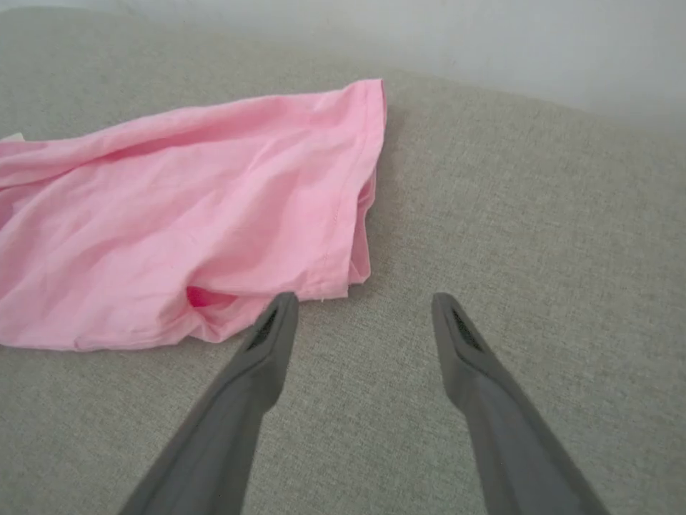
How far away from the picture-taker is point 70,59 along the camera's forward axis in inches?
13.71

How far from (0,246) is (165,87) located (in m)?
0.170

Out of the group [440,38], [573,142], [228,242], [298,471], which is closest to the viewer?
[298,471]

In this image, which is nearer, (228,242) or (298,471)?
(298,471)

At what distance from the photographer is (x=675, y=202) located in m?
0.200

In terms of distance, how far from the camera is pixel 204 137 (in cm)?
25.6

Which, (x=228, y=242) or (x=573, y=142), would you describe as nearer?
(x=228, y=242)

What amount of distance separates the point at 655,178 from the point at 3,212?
0.427 meters

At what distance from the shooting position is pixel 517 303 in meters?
0.181

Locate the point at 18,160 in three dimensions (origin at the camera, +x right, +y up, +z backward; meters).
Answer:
(-0.222, 0.066, -0.245)

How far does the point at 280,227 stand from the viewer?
206mm

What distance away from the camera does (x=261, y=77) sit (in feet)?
0.978

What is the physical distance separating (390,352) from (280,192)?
0.113m

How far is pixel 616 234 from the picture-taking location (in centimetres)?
19.3

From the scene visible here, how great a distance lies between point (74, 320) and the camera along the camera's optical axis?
20.5 cm

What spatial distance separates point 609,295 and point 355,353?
0.456 ft

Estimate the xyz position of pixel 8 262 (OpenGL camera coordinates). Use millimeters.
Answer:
(-206, -3, -222)

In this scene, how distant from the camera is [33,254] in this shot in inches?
8.88

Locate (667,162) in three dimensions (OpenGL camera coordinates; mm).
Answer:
(216, 64, -215)

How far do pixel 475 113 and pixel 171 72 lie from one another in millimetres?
261

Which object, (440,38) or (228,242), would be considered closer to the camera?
(228,242)

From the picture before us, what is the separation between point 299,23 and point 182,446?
1.548ft

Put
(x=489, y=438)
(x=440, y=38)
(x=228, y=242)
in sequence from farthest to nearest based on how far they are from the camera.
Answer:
(x=440, y=38), (x=228, y=242), (x=489, y=438)
